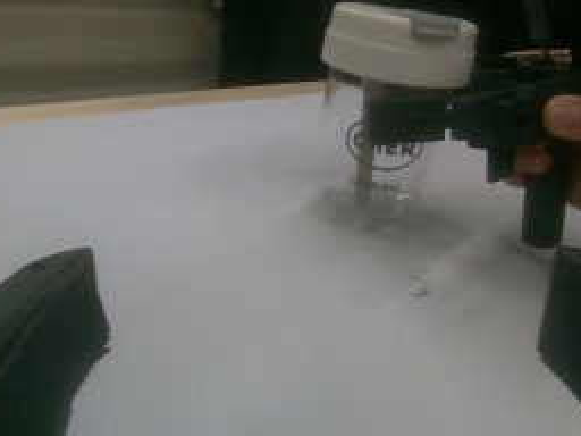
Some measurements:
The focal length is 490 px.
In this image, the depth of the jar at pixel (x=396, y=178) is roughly 29 centimetres.
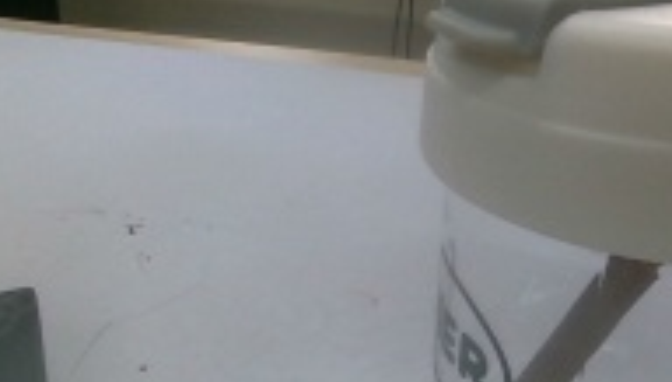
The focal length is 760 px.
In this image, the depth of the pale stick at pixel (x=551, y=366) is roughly 13 centimetres.
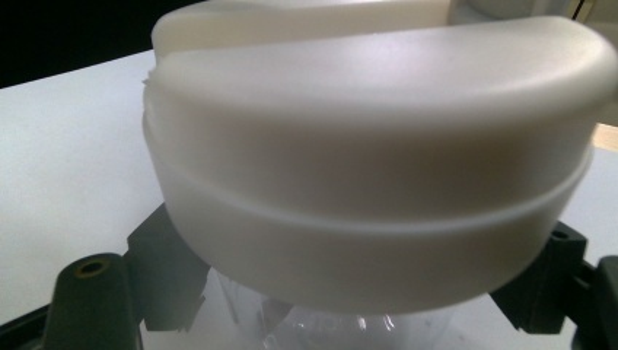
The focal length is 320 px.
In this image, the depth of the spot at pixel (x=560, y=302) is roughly 7 centimetres.
